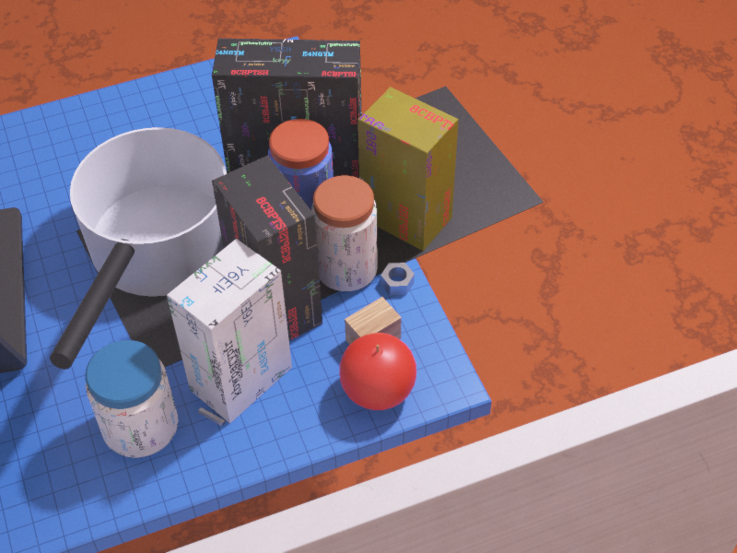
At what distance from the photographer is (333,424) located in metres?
1.206

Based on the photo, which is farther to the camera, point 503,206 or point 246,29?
point 246,29

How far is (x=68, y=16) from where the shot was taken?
269.3cm

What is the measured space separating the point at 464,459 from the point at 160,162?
874 mm

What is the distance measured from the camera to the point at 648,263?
7.328ft

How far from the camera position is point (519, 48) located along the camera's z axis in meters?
2.606

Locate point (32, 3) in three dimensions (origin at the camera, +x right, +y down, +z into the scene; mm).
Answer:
(-775, -631, 2722)

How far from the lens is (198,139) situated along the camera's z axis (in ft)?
4.339

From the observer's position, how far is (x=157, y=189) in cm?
139.9

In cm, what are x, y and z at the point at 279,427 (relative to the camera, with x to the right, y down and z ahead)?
(-9.1, 15.4, 120.4)

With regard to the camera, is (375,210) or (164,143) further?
(164,143)

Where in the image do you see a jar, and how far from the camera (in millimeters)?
(131, 398), 1103 millimeters

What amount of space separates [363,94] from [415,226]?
49.39 inches

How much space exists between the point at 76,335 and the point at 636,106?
5.428 ft

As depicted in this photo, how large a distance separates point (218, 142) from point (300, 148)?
9.82 inches

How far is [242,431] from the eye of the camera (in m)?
1.202

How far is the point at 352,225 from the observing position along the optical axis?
1.218 metres

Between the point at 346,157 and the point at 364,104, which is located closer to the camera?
the point at 346,157
